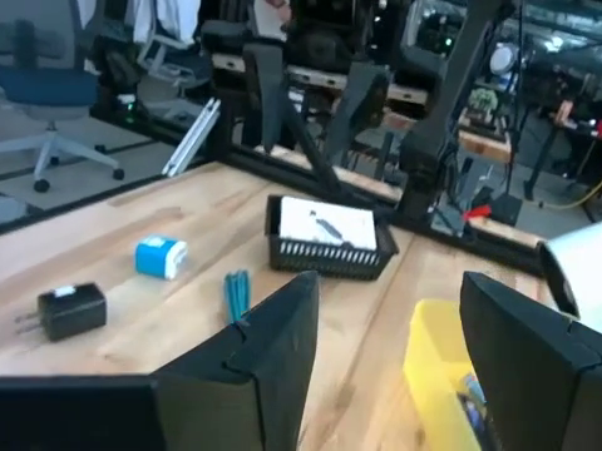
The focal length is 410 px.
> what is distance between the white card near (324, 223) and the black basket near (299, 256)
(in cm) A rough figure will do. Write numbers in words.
six centimetres
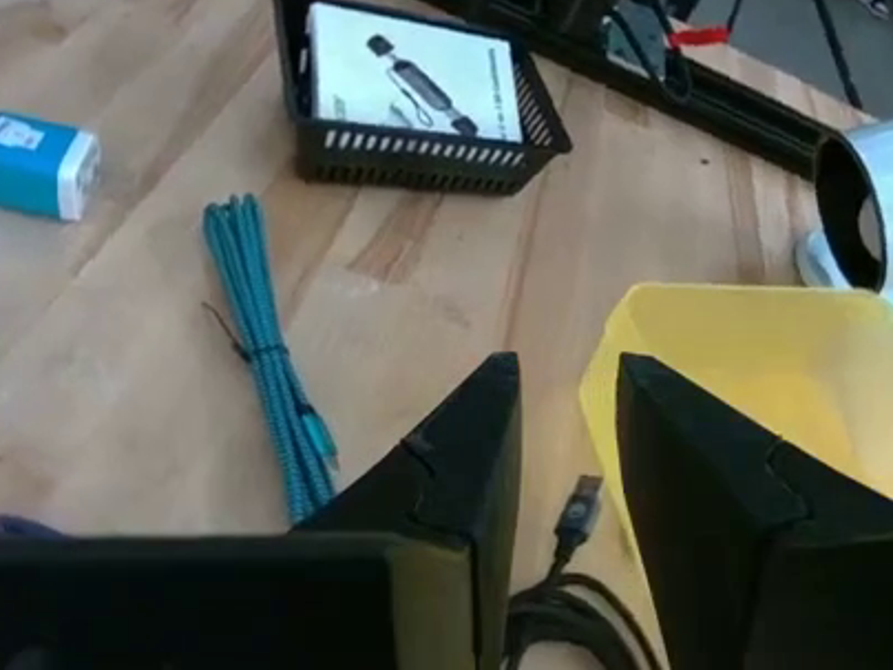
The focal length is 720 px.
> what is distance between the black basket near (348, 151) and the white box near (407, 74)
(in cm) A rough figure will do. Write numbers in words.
six centimetres
